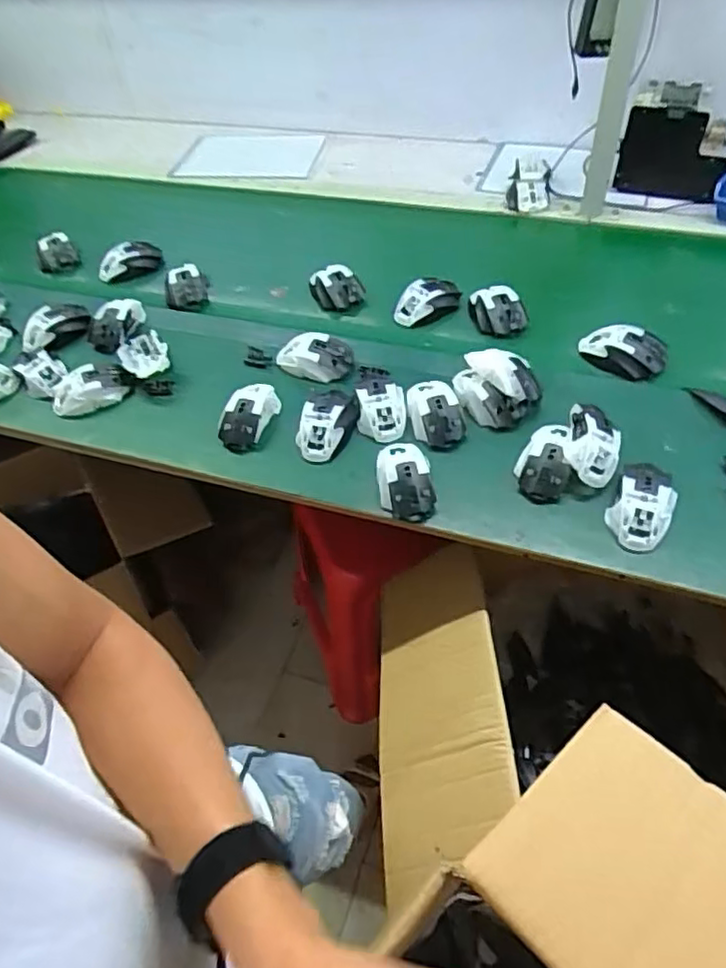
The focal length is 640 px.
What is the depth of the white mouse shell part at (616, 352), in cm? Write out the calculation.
Edge pixels: (579, 340), (664, 371)
Physical size ≈ 12.6 cm
Size in pixels = √((664 - 579)² + (371 - 340)²) = 90 px
Distance from the camera = focal length · physical size / size in pixels = 640 · 12.6 / 90 = 89.6 cm
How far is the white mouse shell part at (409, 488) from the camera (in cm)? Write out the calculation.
Edge pixels: (406, 443), (406, 523)
Physical size ≈ 9.9 cm
Size in pixels = 523 - 443 = 80 px
Distance from the camera = focal length · physical size / size in pixels = 640 · 9.9 / 80 = 79.2 cm
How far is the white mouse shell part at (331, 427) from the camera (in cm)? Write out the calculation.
Edge pixels: (327, 390), (327, 463)
Physical size ≈ 9.9 cm
Size in pixels = 463 - 390 = 73 px
Distance from the camera = focal length · physical size / size in pixels = 640 · 9.9 / 73 = 86.8 cm
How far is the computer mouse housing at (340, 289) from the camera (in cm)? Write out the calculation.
Edge pixels: (309, 289), (364, 289)
Physical size ≈ 9.1 cm
Size in pixels = 364 - 309 = 55 px
Distance from the camera = focal length · physical size / size in pixels = 640 · 9.1 / 55 = 105.9 cm
